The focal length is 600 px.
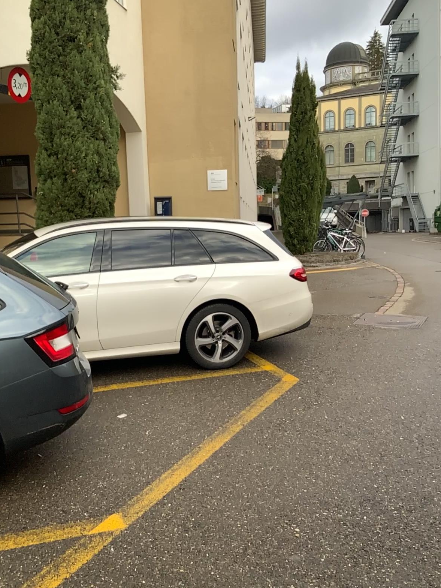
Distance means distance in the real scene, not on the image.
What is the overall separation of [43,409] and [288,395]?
2119mm

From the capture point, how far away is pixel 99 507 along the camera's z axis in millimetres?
3196

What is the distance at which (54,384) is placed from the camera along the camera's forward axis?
3.41 metres

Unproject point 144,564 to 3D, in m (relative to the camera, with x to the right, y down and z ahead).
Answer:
(-0.34, 1.22, 2.72)

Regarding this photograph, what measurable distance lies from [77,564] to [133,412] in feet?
6.07

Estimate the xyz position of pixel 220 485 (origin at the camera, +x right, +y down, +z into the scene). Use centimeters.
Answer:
(0, 110, 345)

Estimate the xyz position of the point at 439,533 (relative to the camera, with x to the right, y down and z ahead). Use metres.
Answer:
(1.05, 1.15, 2.92)

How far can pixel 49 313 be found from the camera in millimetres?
3614

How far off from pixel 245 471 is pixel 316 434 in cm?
71

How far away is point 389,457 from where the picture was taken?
3.75 meters

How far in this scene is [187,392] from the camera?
4970 millimetres

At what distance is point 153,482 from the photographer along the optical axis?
3.48m

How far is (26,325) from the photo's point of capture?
3.42 meters

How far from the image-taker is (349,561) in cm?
273

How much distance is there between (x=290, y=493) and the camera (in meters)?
3.34
